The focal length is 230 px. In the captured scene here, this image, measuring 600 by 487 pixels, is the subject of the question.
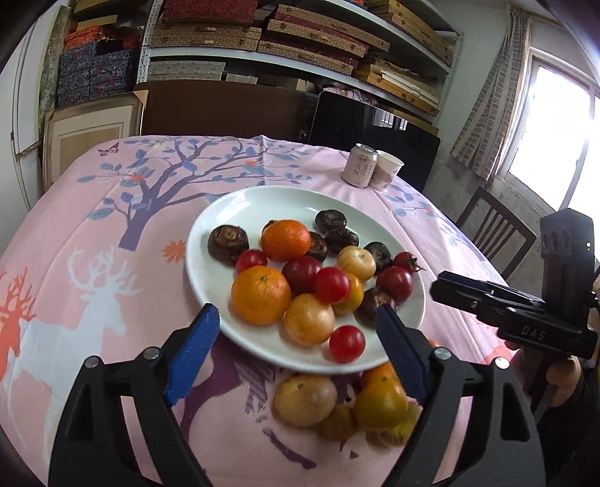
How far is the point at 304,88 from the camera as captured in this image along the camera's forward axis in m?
1.07

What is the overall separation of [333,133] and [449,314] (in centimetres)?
110.4

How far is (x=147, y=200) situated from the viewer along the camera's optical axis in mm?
276

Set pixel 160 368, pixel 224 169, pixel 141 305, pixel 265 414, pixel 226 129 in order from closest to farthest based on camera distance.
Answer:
pixel 160 368 < pixel 265 414 < pixel 141 305 < pixel 224 169 < pixel 226 129

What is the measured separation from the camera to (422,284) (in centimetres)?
23.4

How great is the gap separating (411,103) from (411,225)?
1274 millimetres

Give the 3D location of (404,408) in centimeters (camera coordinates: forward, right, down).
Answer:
(11.0, 7.0, 10.4)

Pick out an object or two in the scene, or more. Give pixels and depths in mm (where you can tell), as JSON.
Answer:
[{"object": "white plate", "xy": [240, 202], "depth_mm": 275}, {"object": "pink cloth", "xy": [94, 232]}, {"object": "chair", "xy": [495, 232]}]

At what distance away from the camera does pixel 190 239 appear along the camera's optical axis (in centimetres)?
19.3

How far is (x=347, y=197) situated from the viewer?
1.438 ft

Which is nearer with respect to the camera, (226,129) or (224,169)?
(224,169)

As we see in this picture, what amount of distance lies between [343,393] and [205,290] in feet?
0.46

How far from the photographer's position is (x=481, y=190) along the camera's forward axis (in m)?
0.73

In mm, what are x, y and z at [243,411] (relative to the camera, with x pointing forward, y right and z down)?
(131, -38, 118)

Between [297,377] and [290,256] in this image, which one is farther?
[290,256]

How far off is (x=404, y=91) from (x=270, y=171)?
1.27m

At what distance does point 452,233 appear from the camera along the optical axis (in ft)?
1.42

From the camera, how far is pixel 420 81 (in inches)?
45.15
